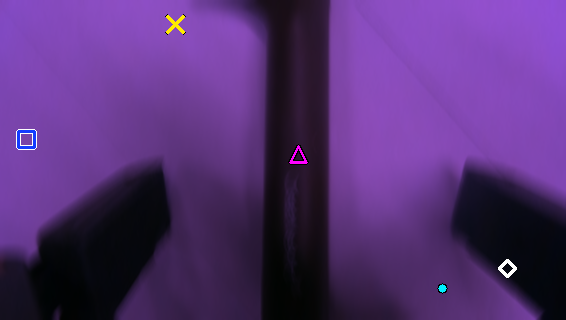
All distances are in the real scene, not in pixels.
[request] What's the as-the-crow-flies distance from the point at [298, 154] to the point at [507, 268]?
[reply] 5.6 cm
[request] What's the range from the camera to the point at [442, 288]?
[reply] 9.4 cm
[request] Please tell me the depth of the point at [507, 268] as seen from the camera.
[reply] 6.7 cm
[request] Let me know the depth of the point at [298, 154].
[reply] 7.8 cm
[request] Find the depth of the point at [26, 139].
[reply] 9.7 cm
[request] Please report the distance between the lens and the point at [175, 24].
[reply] 9.7 cm
